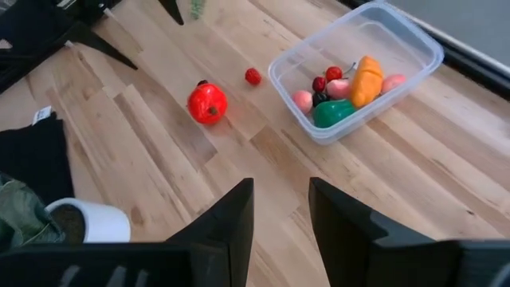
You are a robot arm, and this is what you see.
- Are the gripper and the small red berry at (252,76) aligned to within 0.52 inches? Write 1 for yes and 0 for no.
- 0
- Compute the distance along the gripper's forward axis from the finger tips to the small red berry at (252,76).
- The gripper's remaining advance to be level with the small red berry at (252,76) is 32.1 centimetres.
